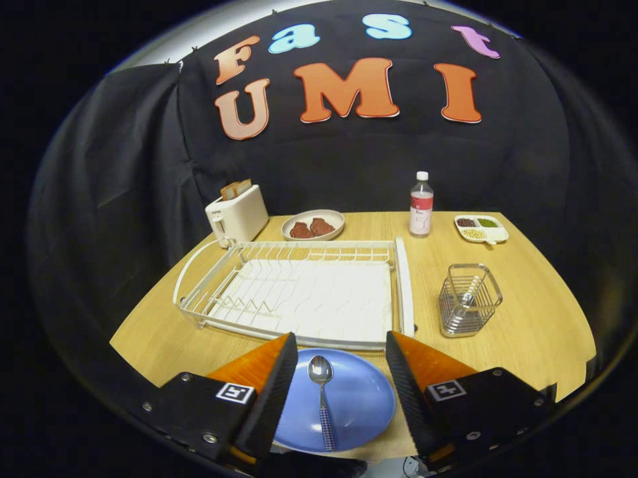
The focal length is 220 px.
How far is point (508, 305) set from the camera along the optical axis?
252 millimetres

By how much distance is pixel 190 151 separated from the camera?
0.813 meters

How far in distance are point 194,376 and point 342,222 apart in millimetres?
578

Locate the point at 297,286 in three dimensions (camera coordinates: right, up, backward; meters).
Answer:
(-0.045, -0.110, -0.430)

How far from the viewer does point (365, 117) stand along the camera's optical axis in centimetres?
60.7

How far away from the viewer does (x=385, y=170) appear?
2.298 feet

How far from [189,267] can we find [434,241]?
0.701 m

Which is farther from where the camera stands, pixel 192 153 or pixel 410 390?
pixel 192 153

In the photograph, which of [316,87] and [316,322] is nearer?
[316,322]

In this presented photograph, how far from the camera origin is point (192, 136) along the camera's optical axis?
769mm

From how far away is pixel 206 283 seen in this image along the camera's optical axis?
408 mm

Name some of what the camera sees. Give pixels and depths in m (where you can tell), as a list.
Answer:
- round blue plate (359,405): 0.185 m
- square wire basket (469,299)
- checked handle (327,429)
- white wire dish rack (300,292)
- pale wooden table (539,331)

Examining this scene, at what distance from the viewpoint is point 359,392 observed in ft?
0.668

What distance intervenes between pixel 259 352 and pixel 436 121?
79.8 centimetres

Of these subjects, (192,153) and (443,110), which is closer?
(443,110)

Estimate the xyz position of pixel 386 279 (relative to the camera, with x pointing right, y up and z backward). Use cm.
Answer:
(13.0, -9.1, -40.2)

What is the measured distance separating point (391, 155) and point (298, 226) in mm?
416

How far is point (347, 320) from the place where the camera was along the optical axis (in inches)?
13.10
